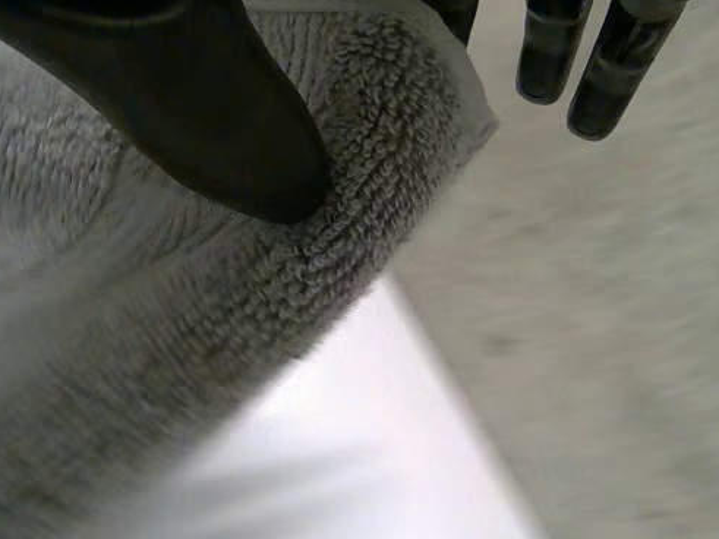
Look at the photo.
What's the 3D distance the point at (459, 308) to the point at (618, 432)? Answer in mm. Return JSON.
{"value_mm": 196}
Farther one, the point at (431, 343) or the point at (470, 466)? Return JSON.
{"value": "point at (431, 343)"}
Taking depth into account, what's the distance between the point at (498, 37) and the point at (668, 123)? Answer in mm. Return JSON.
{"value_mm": 208}
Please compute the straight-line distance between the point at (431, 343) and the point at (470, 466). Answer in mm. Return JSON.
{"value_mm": 139}
